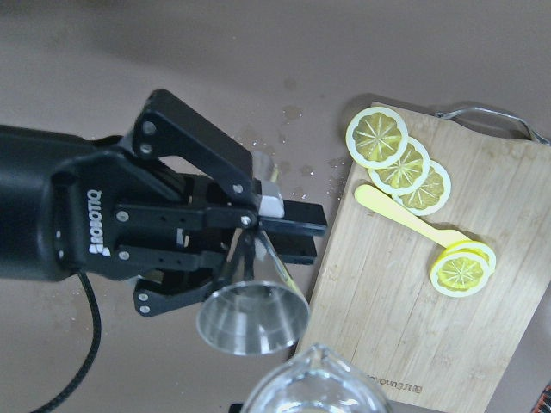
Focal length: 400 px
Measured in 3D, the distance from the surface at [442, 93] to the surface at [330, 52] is 4.6 in.
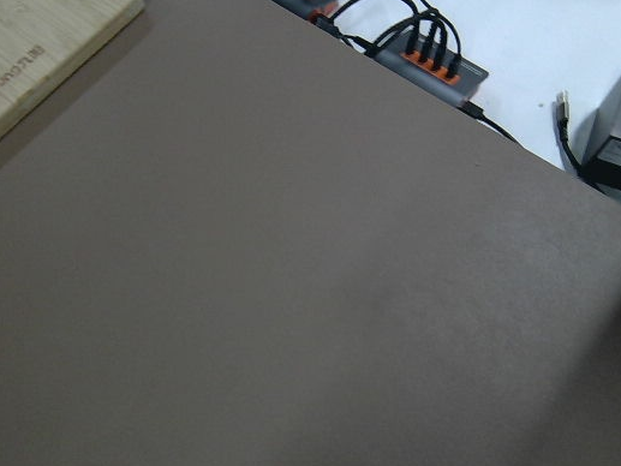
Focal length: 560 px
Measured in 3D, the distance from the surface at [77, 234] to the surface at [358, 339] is 8.1 in.
